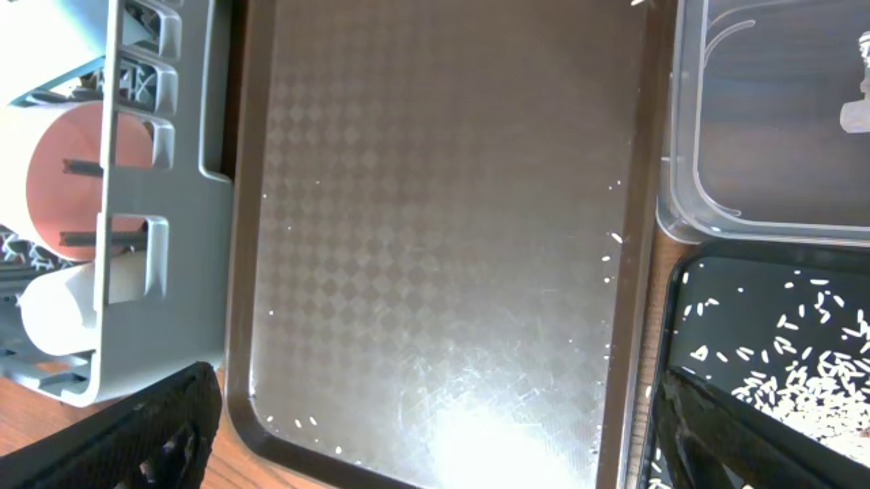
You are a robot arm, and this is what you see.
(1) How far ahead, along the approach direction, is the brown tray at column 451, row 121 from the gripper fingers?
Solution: The approach depth from the fingertips to the brown tray at column 451, row 121 is about 22.6 centimetres.
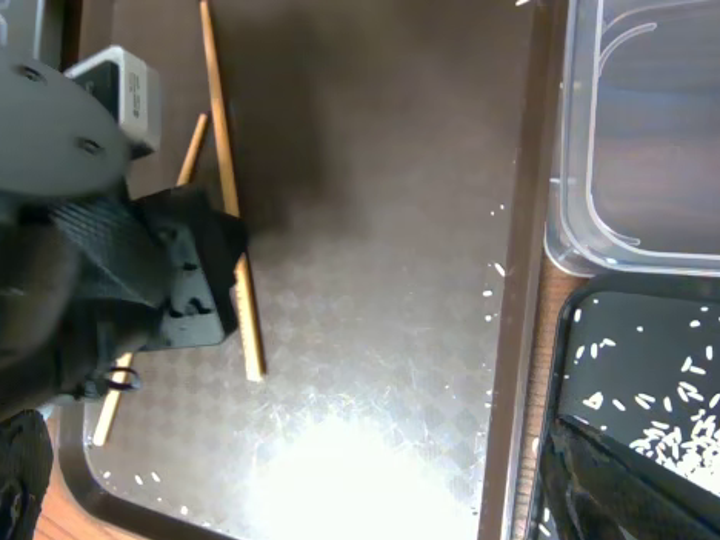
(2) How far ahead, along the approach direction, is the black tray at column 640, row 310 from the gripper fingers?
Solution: The approach depth from the fingertips to the black tray at column 640, row 310 is about 12.9 centimetres.
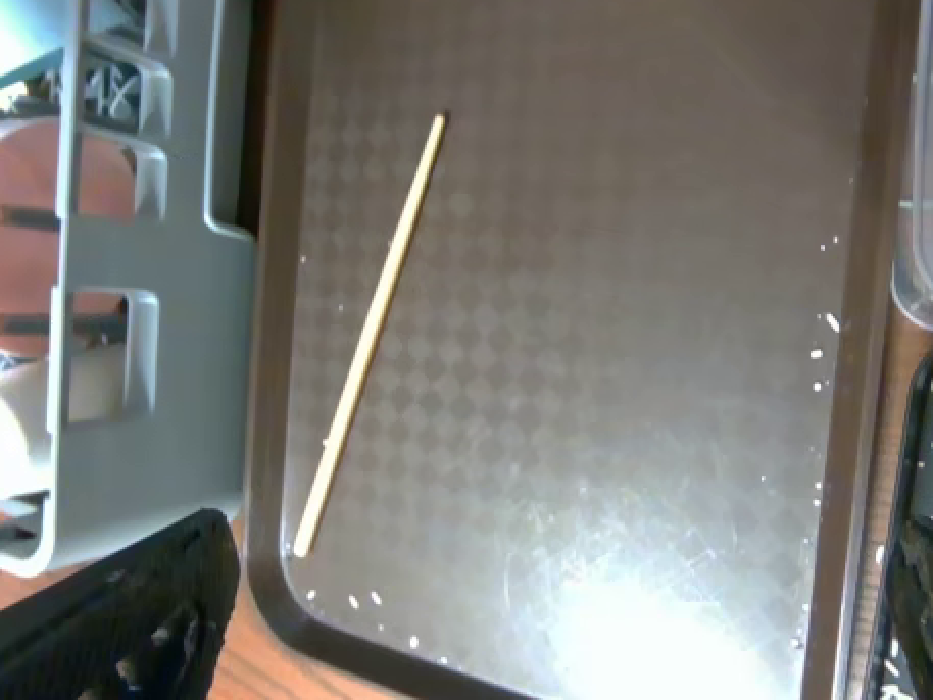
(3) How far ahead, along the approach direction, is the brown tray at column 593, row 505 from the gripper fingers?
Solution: The approach depth from the fingertips to the brown tray at column 593, row 505 is about 16.2 centimetres.
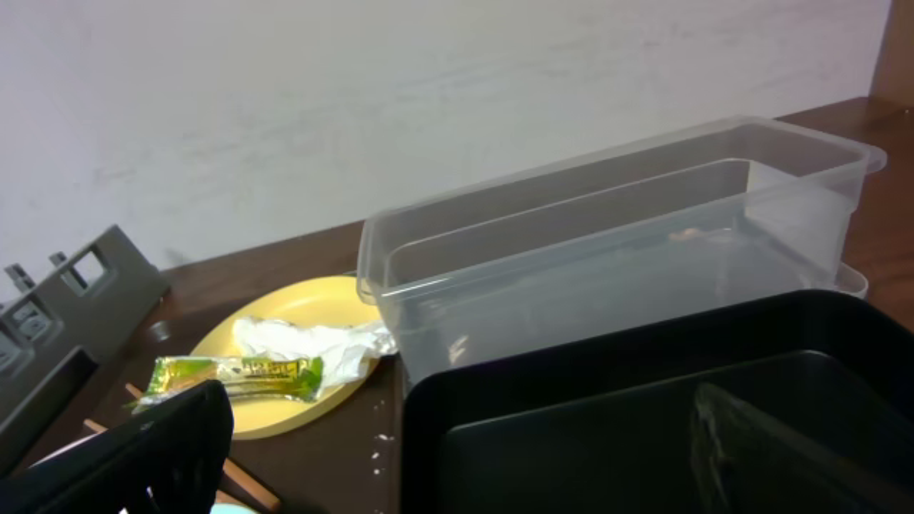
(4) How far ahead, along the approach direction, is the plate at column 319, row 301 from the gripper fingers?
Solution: The approach depth from the fingertips to the plate at column 319, row 301 is about 32.8 centimetres.
